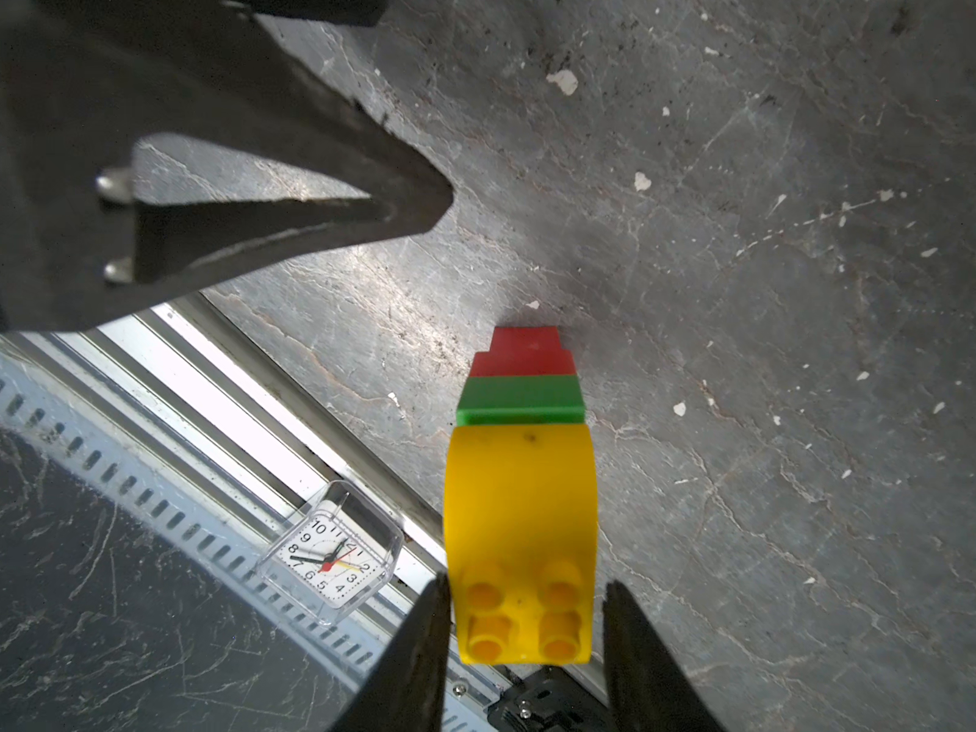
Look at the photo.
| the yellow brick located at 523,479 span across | 3.4 cm |
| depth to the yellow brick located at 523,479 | 9.4 cm |
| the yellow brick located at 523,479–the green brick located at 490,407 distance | 2.1 cm |
